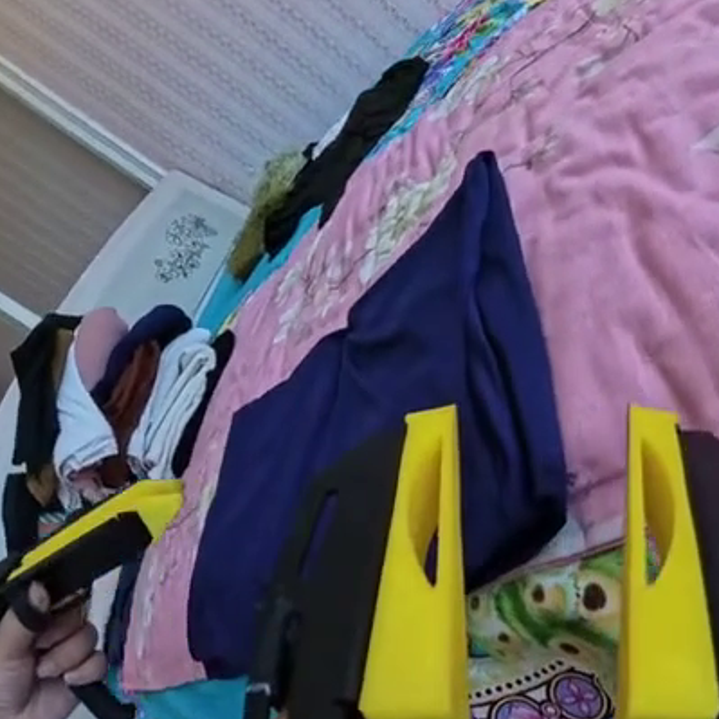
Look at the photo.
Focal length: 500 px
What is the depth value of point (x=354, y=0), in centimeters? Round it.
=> Approximately 173 cm.
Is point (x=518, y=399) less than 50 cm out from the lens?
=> Yes.
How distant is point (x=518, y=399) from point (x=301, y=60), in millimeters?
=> Estimated: 2142 mm.
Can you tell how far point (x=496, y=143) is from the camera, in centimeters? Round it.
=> 47 cm.
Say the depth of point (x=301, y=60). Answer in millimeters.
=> Roughly 1945 mm from the viewpoint.
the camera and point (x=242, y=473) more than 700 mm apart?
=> No.
